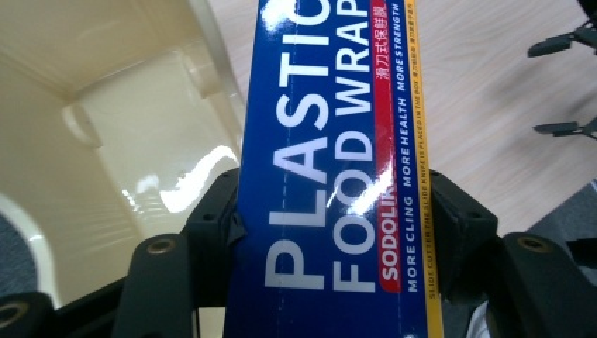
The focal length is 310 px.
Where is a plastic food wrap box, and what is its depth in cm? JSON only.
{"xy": [334, 276], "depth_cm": 7.7}
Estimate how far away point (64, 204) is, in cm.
23.7
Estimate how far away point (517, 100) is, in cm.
43.4
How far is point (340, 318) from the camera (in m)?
0.07
